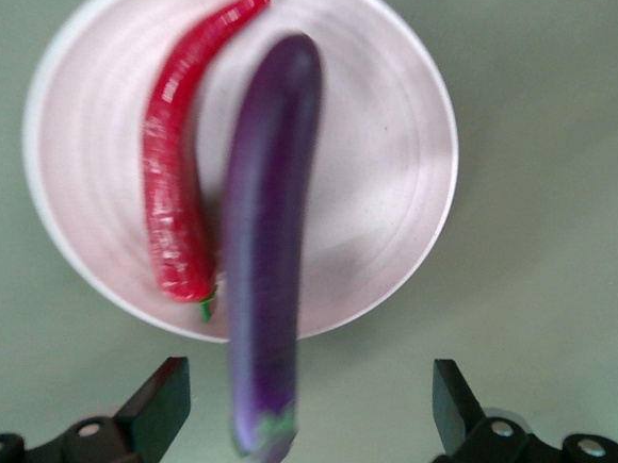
lateral correction for the pink plate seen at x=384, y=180	3.6 cm to the right
gripper line-up move for the eggplant seen at x=267, y=175	2.0 cm to the left, 7.7 cm up
the pink plate above/below tool axis (wrist cam)	7.4 cm up
